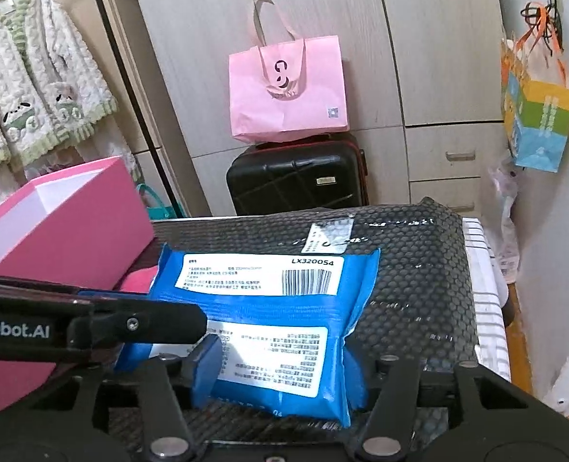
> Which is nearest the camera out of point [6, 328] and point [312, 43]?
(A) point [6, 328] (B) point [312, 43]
A
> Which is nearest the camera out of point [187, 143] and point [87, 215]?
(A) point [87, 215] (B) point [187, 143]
A
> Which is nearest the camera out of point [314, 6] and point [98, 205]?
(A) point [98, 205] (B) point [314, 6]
A
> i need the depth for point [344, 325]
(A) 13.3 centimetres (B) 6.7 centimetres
A
